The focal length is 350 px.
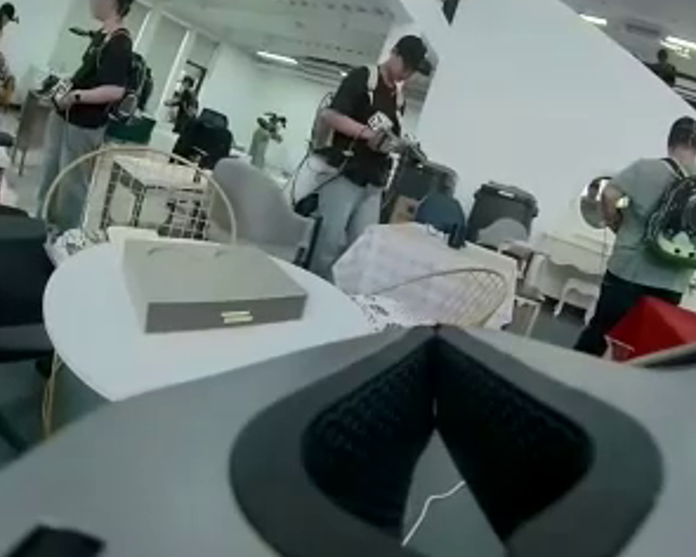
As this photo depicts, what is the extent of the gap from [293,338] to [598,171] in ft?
12.073

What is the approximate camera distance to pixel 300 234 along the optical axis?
4.655 feet

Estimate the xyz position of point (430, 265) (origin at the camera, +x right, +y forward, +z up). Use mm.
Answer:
(325, 1426, 44)

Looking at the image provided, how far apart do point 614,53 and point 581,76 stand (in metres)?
0.504

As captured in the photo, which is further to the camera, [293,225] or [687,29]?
[687,29]

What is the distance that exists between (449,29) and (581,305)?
3.431 m

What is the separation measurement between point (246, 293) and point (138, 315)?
5.76 inches

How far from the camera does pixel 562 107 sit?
295.6 centimetres

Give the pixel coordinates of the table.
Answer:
[102, 333]

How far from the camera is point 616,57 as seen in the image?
257.5 centimetres

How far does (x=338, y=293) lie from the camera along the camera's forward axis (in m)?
0.747

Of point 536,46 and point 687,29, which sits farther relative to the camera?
point 687,29

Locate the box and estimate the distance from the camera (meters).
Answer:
[218, 296], 0.501 meters

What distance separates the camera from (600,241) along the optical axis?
2.979m

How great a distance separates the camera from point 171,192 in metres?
1.860

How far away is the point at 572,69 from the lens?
9.257 feet

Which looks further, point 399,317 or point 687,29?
point 687,29

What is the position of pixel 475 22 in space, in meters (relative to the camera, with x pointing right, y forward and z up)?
(1.385, 3.169, 2.885)

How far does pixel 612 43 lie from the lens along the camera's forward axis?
2.557m
